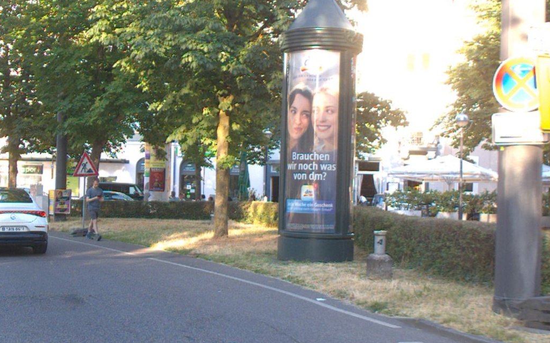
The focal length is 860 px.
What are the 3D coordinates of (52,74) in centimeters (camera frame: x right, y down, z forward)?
(-802, -335, 3063)

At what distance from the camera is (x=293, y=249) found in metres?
17.1

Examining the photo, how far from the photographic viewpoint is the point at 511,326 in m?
9.10

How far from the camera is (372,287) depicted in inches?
488

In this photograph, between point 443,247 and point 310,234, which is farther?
point 310,234

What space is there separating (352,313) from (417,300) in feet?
3.43

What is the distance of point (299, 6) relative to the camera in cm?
1908

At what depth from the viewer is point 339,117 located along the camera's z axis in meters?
17.1

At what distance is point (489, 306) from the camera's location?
33.0ft

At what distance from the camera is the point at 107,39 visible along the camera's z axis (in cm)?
2055

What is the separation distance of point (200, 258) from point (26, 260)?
369 centimetres

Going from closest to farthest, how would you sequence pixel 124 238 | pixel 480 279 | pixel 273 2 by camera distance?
pixel 480 279, pixel 273 2, pixel 124 238

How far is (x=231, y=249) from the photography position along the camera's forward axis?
1914 centimetres

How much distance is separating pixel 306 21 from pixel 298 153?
2517mm

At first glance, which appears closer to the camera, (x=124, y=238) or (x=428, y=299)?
(x=428, y=299)

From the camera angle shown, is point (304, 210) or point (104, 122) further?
point (104, 122)

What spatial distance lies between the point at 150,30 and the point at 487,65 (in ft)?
31.3

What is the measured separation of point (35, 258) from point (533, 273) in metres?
10.8

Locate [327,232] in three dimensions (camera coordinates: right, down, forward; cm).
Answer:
(102, 113, 1699)

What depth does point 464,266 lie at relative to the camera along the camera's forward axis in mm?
13912

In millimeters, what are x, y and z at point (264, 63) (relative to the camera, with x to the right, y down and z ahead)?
(-247, -2367, 19915)

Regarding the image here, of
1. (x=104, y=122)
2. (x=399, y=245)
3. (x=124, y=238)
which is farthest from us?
(x=104, y=122)

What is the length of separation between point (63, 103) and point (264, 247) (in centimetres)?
1244
